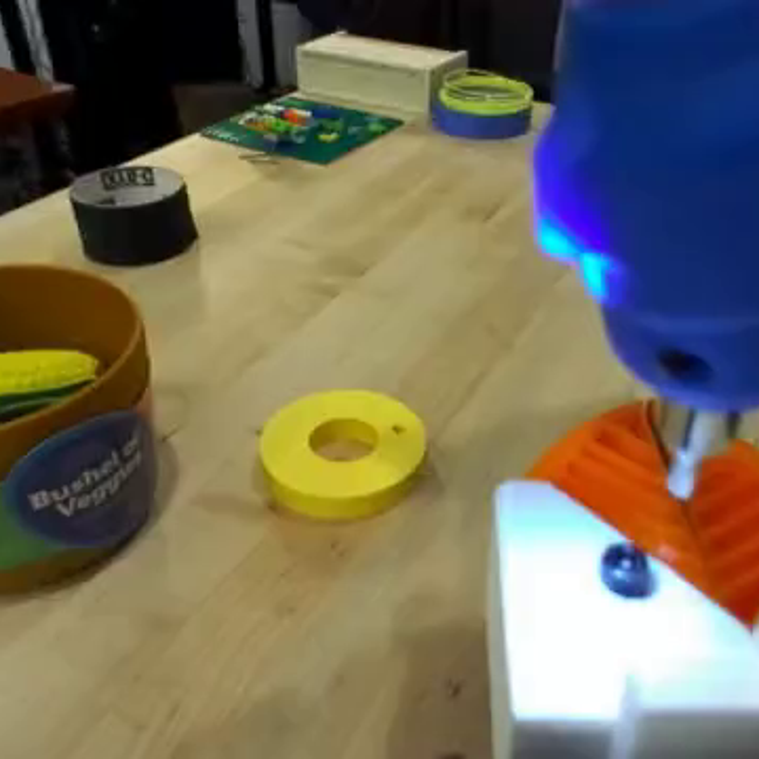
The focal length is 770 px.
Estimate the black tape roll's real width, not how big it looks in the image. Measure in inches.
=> Around 3.3 in
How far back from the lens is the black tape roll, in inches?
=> Around 23.2 in
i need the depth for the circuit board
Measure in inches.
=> Around 33.0 in
